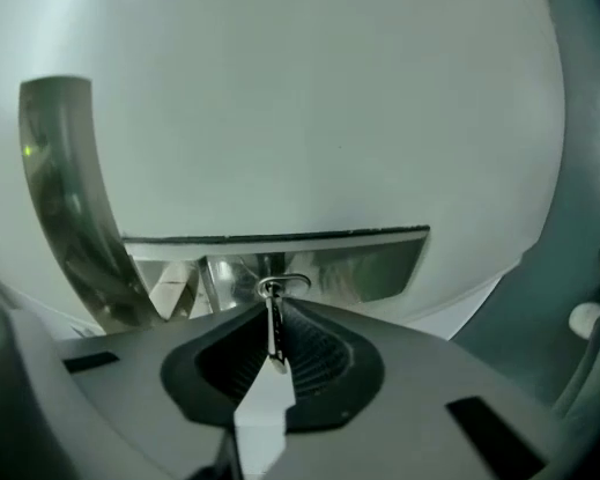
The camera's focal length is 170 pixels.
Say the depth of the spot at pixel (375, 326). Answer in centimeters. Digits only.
7.5
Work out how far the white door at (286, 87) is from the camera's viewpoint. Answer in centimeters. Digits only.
8.6
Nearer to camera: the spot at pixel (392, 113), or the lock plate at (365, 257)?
spot at pixel (392, 113)
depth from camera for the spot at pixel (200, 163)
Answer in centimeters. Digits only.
9.9
